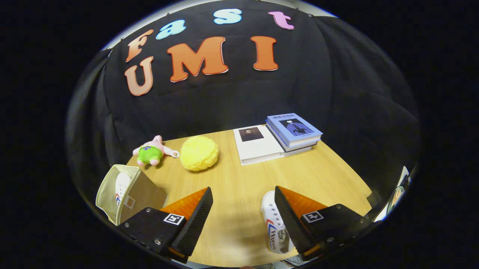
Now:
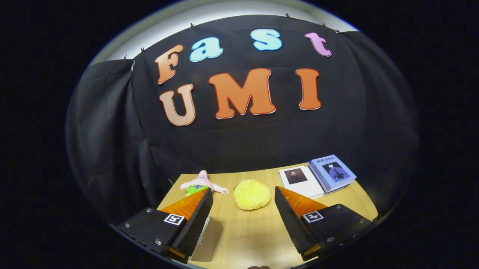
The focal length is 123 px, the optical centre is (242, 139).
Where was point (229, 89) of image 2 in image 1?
[184, 55]
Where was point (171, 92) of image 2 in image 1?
[134, 67]
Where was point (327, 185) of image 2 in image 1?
[285, 140]
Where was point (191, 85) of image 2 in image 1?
[151, 57]
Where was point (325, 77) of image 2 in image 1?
[283, 45]
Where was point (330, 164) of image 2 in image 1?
[289, 120]
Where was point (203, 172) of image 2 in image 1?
[158, 136]
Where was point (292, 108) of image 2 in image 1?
[247, 69]
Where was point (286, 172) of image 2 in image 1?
[240, 130]
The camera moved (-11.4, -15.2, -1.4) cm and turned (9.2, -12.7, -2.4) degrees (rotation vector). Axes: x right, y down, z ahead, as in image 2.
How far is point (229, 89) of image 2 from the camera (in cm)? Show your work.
In image 1: (184, 55)
Lens distortion: too large to triangulate
Depth by eye ≈ 64.6 cm
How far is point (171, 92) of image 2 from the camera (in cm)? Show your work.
In image 1: (134, 67)
Lens distortion: too large to triangulate
Depth by eye ≈ 68.1 cm
